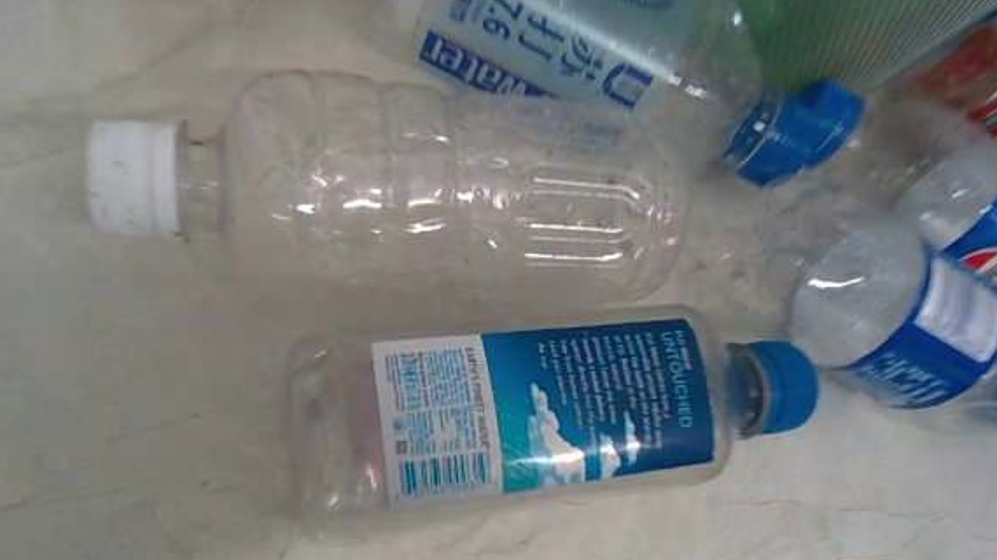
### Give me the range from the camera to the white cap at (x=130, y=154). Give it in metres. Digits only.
0.165

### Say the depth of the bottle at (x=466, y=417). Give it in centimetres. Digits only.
16.6

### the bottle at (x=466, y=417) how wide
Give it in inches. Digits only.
1.7

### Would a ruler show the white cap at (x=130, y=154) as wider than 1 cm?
yes

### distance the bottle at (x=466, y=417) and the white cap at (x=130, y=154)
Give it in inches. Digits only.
4.1

